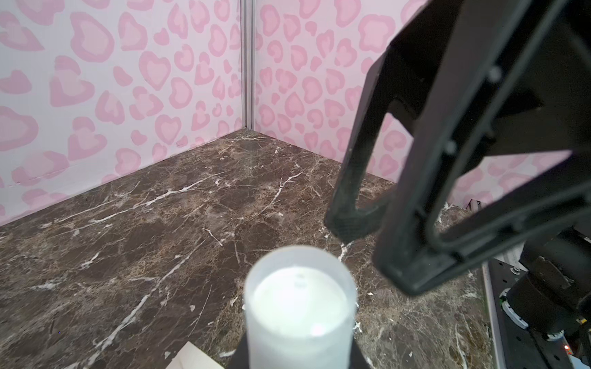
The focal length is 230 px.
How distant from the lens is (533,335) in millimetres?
304

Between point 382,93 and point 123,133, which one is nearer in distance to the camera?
point 382,93

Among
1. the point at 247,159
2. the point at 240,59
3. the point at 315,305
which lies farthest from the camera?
the point at 240,59

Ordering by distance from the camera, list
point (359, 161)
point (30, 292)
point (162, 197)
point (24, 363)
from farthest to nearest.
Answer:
point (162, 197) > point (30, 292) > point (24, 363) > point (359, 161)

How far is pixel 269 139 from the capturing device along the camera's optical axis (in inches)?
29.35

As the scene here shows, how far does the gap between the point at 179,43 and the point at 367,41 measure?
462 mm

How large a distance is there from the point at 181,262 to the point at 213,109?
49.1cm

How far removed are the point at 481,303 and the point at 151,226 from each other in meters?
0.545

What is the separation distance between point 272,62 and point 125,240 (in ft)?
1.992

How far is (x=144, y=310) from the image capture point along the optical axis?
288 millimetres

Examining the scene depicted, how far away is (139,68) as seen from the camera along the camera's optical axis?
19.85 inches

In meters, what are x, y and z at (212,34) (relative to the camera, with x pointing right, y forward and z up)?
(-0.225, 0.628, 0.378)

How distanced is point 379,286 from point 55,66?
63.4cm

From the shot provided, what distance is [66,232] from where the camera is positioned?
1.215 ft

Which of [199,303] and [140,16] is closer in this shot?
[199,303]

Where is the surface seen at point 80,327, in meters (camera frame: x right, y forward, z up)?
(-0.249, 0.265, -0.155)

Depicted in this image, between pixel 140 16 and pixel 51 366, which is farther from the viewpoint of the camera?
pixel 140 16

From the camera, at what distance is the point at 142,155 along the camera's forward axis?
0.566m

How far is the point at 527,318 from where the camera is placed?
0.307 metres

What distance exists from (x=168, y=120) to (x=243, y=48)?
0.319 meters

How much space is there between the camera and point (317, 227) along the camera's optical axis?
1.455 ft

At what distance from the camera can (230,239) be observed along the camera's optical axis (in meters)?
0.394

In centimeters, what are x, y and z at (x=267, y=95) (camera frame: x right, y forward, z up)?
(-9.6, 78.6, 28.1)
